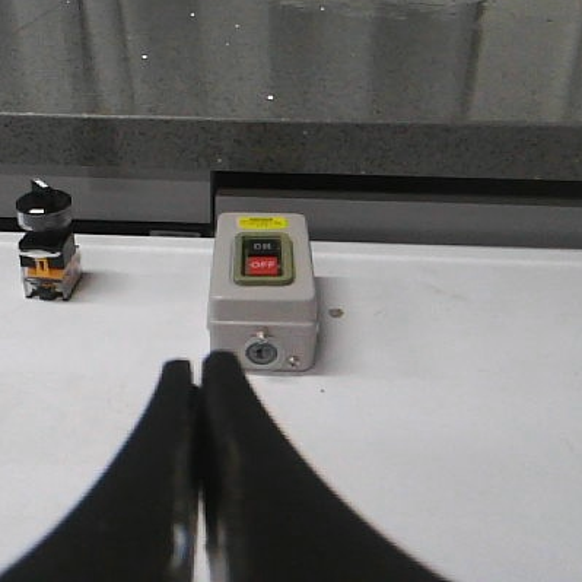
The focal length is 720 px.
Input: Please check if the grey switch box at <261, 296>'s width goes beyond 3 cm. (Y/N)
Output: Y
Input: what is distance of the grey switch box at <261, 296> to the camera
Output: It's roughly 374 mm from the lens.
